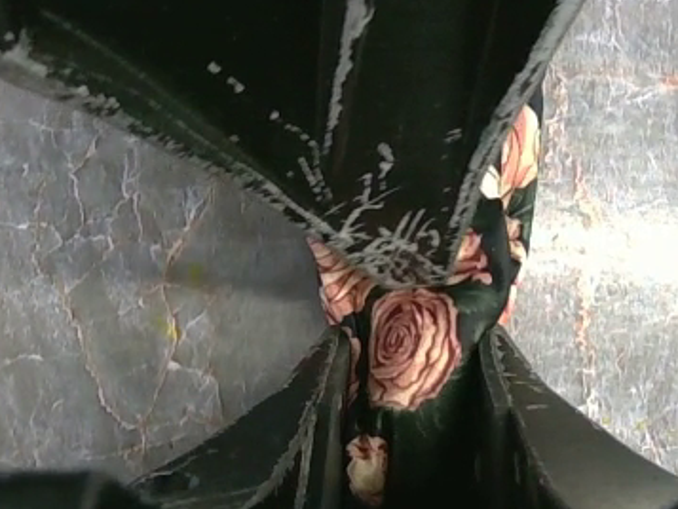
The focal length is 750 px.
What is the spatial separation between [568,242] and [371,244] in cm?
5.8

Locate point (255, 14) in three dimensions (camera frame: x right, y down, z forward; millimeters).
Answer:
(-9, -27, 84)

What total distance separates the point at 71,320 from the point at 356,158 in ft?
0.284

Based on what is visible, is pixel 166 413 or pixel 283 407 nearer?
pixel 283 407

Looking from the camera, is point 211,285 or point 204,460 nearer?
point 204,460

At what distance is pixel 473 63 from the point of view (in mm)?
91

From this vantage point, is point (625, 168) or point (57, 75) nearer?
point (57, 75)

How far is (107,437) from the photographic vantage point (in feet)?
0.518

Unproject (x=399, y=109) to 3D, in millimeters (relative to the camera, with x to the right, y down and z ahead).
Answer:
(8, -19, 96)

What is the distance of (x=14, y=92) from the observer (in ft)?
0.556

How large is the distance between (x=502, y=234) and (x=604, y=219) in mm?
35

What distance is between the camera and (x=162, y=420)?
0.157 meters

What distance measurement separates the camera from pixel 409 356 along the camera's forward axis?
120mm

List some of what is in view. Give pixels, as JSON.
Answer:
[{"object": "tie", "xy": [420, 344]}]

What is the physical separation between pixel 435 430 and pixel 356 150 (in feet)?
0.163

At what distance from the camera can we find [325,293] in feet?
0.450

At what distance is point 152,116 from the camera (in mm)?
88

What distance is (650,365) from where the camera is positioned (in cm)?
15.0
